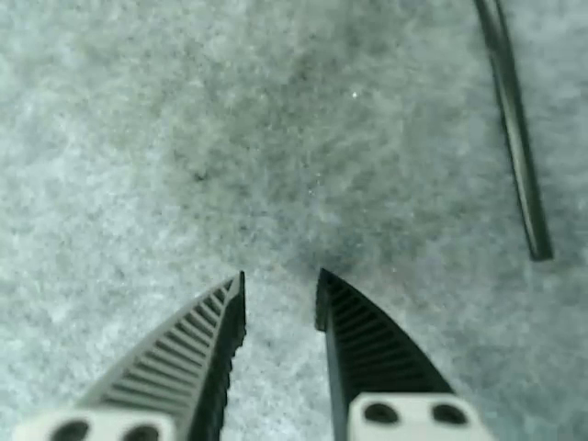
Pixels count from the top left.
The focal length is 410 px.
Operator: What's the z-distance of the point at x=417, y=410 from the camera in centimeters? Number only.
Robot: 7.4
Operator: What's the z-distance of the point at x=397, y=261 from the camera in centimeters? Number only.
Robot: 12.5
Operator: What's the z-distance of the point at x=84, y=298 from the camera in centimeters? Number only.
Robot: 14.2
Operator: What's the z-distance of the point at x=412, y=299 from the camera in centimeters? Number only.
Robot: 12.8
